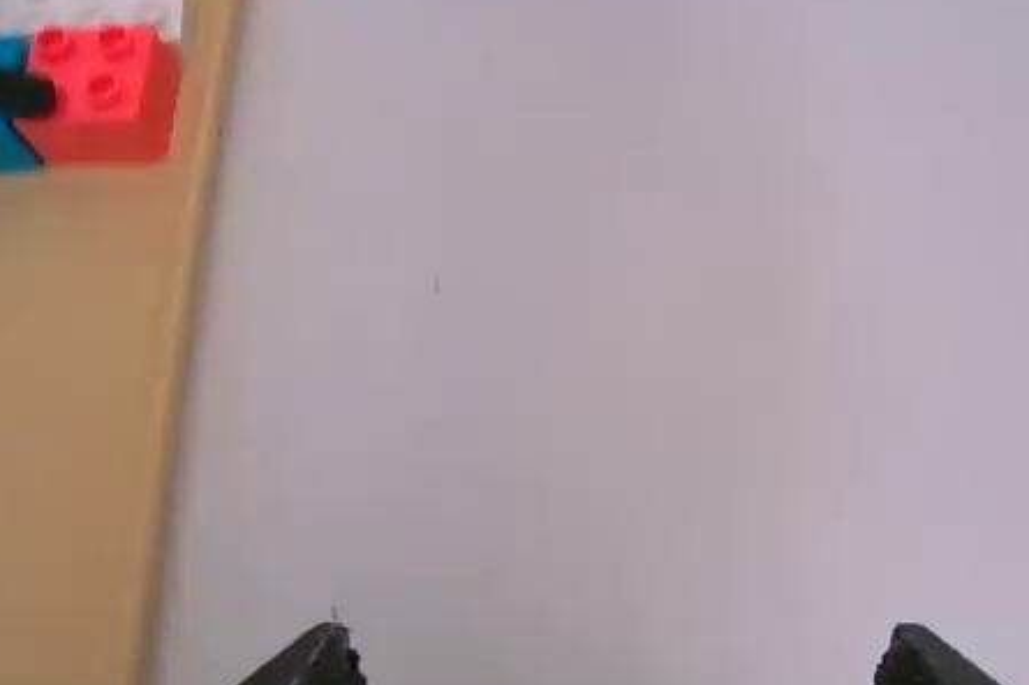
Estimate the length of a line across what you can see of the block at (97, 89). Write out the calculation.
Real size ≈ 3.5 cm
Edges: (96, 29), (100, 163)
Apparent size = √((100 - 96)² + (163 - 29)²) = 134 px
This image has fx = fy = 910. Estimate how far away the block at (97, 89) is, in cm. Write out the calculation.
Depth = focal length · real size / apparent size = 910 · 3.5 / 134 = 23.8 cm
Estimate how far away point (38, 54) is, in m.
0.239
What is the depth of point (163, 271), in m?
0.237
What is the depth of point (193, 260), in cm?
23.4
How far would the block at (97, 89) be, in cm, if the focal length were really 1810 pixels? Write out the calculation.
Depth = focal length · real size / apparent size = 1810 · 3.5 / 134 = 47.3 cm
